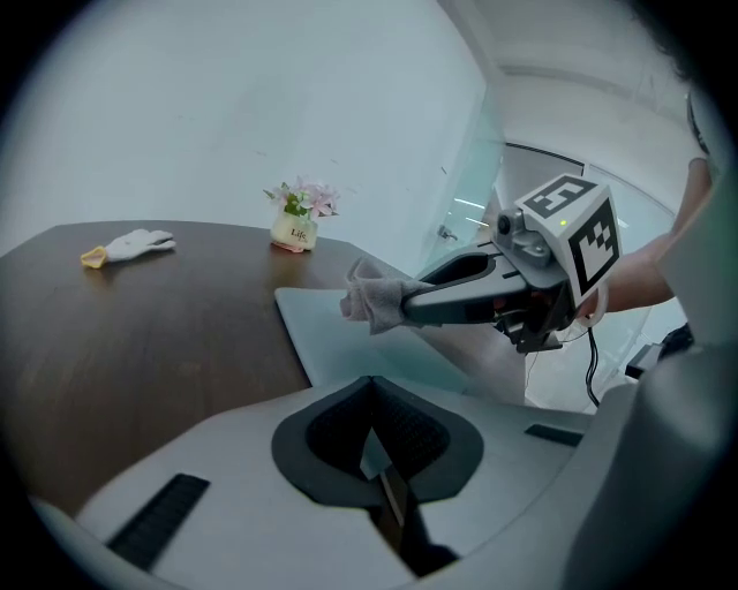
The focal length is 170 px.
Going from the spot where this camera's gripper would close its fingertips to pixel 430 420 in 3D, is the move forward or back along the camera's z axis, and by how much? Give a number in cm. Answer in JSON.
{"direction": "back", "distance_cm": 5.1}

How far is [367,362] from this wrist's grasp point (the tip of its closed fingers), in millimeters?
61

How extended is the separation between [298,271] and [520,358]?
1.657ft

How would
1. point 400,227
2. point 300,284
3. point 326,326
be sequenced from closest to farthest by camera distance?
point 326,326 → point 300,284 → point 400,227

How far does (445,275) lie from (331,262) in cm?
33.9

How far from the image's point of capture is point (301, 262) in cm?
38.0

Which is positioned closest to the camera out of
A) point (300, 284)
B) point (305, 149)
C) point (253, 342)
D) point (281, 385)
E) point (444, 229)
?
point (281, 385)

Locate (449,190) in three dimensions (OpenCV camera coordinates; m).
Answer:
(0.589, -0.787, 1.146)

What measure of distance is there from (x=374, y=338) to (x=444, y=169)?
4.358 feet

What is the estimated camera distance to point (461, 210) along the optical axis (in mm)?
1346

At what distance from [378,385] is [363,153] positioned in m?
0.87

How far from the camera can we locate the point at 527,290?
10.4 cm

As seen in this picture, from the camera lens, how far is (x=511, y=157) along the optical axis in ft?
4.95

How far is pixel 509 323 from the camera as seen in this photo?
0.482 ft

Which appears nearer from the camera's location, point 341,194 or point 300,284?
point 300,284

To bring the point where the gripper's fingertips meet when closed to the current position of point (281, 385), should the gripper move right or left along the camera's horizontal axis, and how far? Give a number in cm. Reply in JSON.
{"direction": "left", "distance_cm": 8.1}

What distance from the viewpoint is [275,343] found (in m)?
0.16

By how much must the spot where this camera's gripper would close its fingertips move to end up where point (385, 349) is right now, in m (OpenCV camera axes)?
(0.008, 0.010, 0.083)

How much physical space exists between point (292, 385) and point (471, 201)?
1891 millimetres

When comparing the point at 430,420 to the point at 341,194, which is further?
the point at 341,194

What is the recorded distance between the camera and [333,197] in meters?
0.41

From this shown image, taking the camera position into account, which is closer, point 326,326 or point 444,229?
point 326,326

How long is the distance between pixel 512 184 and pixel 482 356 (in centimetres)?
323.2

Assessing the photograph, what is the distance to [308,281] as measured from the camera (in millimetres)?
306

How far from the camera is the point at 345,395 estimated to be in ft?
0.27

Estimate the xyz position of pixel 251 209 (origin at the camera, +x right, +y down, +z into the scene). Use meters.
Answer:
(-0.414, -0.296, 0.501)

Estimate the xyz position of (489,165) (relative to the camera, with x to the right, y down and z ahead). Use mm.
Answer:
(1224, -1342, 1358)
